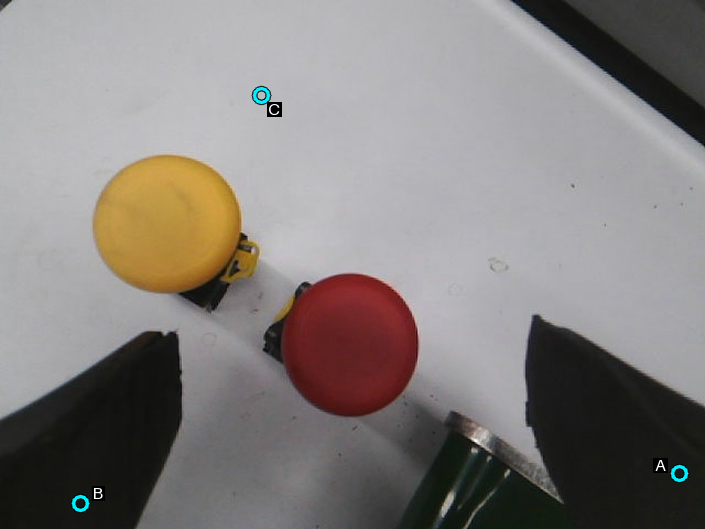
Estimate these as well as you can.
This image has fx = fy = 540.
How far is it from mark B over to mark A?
82mm

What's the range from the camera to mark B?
78mm

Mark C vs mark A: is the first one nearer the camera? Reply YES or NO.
NO

